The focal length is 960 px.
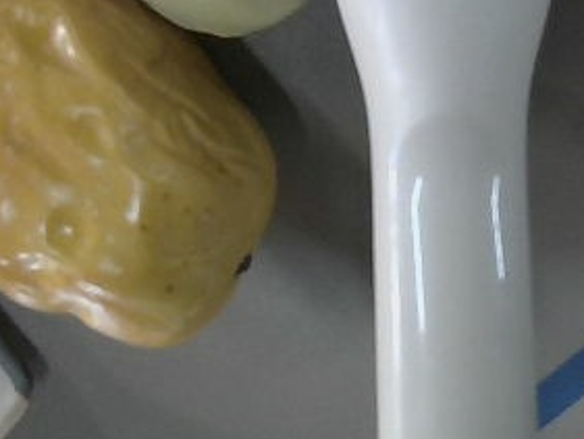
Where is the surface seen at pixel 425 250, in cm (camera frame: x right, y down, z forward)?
(1.9, 0.4, 13.3)

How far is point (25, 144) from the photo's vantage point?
174 mm

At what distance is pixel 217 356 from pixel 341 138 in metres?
0.061

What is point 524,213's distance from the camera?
137 mm

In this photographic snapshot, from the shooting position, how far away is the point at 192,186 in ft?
0.576

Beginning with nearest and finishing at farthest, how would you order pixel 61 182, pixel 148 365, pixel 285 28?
pixel 61 182 → pixel 285 28 → pixel 148 365

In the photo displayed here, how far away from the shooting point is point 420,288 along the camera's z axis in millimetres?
133

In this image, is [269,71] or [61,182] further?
[269,71]

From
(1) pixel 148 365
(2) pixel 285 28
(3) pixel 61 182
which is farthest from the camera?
(1) pixel 148 365

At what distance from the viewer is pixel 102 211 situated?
174mm

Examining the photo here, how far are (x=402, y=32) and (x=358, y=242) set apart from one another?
0.297ft

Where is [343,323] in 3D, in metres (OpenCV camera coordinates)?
(0.012, 0.024, 0.225)

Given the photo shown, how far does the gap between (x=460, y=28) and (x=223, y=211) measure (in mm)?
65

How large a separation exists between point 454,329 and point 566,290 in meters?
0.095

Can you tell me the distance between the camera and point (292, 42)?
0.211m

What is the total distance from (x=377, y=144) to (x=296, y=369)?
10.1cm

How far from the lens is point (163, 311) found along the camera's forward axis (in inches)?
7.27

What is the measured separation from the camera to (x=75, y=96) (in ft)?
0.564

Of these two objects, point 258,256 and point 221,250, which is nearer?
point 221,250

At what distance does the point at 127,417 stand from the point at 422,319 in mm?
125

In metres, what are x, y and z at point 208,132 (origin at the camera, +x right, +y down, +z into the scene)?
(-0.015, -0.016, 0.181)

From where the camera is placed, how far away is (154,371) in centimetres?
23.4

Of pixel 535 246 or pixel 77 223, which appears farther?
pixel 535 246
